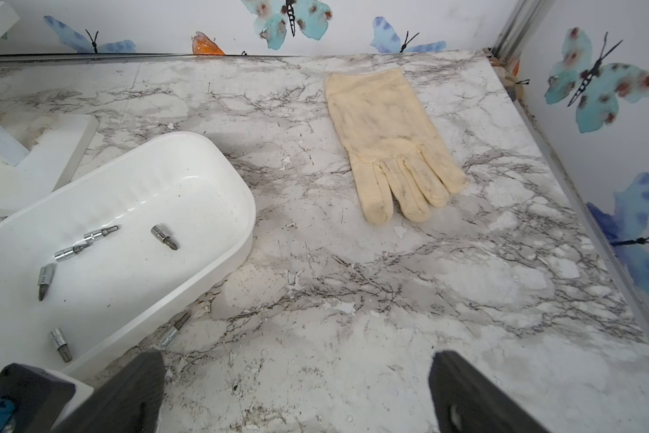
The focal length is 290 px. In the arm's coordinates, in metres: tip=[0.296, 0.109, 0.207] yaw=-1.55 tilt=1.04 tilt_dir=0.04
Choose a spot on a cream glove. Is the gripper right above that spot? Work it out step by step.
Cream glove: at (399, 154)
Going straight down, the gripper lands at: (295, 395)
Offset right in the picture ≈ 0.135 m
Offset up in the picture ≈ 0.252 m
Picture right, in the arm's axes = (cos(yaw), sin(yaw)) = (cos(-1.55), sin(-1.55)) = (0.021, -1.000)
Picture up, in the arm's axes = (-sin(yaw), cos(yaw)) = (1.000, 0.021)
Move = offset right × picture right + offset up × picture up = 0.135 × (0.021, -1.000) + 0.252 × (1.000, 0.021) = (0.255, -0.130) m
Goal = tip + move = (0.296, 0.109) + (0.255, -0.130) = (0.551, -0.021) m
Distance to move = √(0.255² + (-0.130)²) = 0.286 m
Lined up (within 0.02 m)? 0.286 ≥ 0.02, so no
